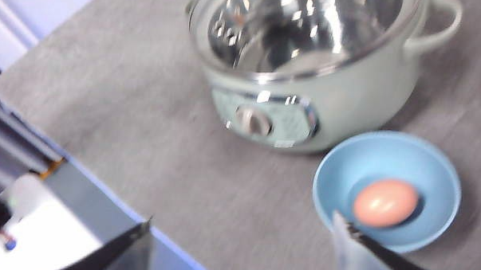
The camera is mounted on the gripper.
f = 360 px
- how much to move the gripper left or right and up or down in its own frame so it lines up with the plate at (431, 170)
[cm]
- right by 17.4 centimetres, then down by 5.9 centimetres
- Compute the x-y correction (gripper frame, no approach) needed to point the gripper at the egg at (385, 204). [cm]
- right by 12.9 centimetres, then down by 8.5 centimetres
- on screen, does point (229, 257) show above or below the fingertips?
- below
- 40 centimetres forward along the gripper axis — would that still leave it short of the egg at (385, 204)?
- no
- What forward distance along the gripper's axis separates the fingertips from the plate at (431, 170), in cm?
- 19.6 centimetres
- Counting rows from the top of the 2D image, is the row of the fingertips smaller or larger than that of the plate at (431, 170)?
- larger
